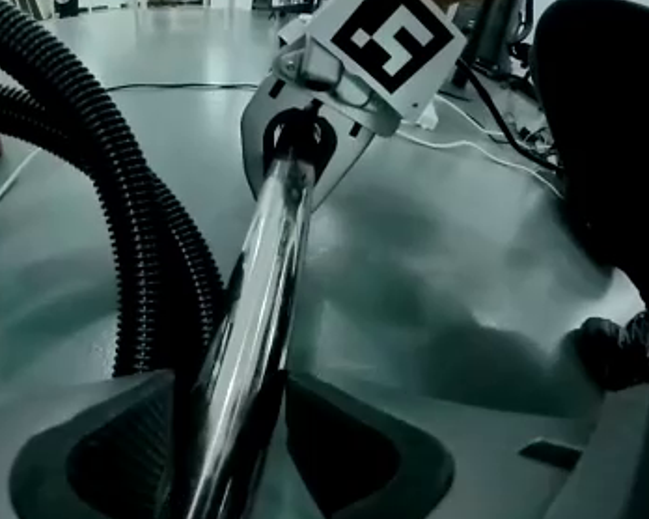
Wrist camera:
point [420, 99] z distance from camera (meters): 0.173
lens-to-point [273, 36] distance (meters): 1.234
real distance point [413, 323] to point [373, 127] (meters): 0.187
